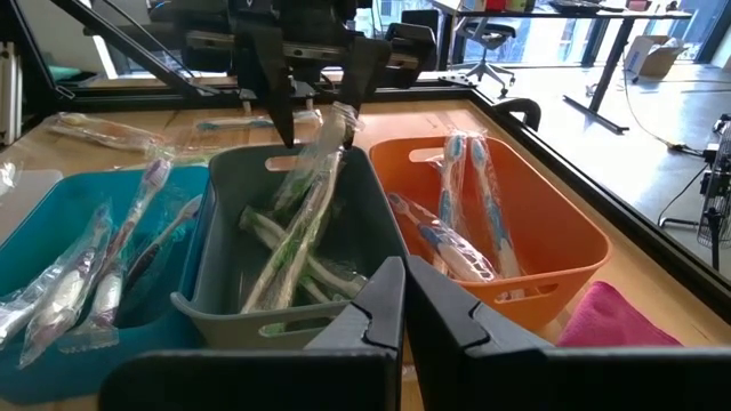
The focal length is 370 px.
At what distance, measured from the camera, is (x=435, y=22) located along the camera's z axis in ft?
9.838

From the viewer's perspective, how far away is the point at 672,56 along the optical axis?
3.467 metres

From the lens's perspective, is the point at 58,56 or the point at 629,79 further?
the point at 629,79

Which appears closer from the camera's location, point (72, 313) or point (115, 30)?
point (72, 313)

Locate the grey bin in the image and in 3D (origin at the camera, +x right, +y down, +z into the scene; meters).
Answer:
(217, 274), at (-0.125, 0.057, 0.296)

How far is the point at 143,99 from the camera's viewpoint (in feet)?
2.040

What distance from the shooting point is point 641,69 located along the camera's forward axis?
3.502 meters

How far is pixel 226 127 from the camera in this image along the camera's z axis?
583 millimetres

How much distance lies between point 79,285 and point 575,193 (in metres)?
0.496

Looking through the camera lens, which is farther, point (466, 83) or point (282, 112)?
point (466, 83)

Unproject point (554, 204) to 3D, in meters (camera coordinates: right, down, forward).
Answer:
(0.152, 0.001, 0.306)

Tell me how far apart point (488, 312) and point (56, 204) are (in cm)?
38.3

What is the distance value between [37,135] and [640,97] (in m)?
4.222

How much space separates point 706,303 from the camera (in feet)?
1.039

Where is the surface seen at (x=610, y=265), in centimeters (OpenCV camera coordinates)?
(23.1, 5.9, 35.4)

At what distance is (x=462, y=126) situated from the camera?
0.625m

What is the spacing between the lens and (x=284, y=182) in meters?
0.371

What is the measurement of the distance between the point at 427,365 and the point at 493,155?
1.087 ft
